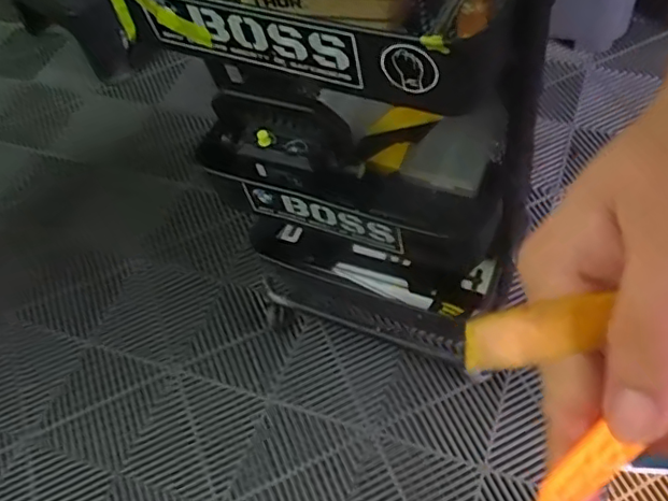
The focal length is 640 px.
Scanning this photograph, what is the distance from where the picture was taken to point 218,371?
3.995ft

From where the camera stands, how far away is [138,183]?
1.545 m

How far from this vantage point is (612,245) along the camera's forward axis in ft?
0.569

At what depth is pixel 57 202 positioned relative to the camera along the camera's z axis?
60.87 inches

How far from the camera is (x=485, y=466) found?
104.7 cm

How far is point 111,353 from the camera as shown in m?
1.270

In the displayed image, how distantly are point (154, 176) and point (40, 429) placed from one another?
0.604 meters

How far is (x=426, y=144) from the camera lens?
0.858 m

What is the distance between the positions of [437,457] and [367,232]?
0.469m

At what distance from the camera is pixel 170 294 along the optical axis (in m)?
1.306

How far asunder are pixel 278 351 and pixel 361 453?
10.15 inches

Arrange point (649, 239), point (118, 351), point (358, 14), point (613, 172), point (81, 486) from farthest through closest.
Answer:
point (118, 351) > point (81, 486) > point (358, 14) > point (613, 172) > point (649, 239)

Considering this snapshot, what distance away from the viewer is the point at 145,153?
1494 mm

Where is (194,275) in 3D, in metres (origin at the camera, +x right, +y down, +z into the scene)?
(-0.277, 0.050, 1.321)

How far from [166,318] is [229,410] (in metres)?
0.233

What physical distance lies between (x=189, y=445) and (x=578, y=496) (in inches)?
41.92

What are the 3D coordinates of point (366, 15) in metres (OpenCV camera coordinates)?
(0.029, -0.206, 0.554)

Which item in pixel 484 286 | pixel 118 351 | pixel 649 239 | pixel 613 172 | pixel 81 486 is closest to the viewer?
pixel 649 239

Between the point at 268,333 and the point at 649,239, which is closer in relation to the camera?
the point at 649,239

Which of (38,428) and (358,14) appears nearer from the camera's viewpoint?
(358,14)

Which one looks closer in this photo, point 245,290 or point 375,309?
point 375,309

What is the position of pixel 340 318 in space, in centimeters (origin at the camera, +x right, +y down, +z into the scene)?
(1.4, 12.1, 114.1)

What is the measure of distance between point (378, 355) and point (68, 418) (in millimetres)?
576
